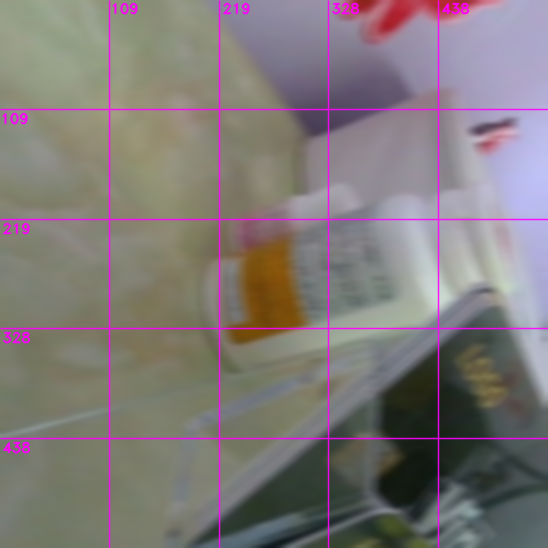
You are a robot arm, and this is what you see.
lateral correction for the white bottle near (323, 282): Right
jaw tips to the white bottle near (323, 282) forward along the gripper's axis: 5 inches
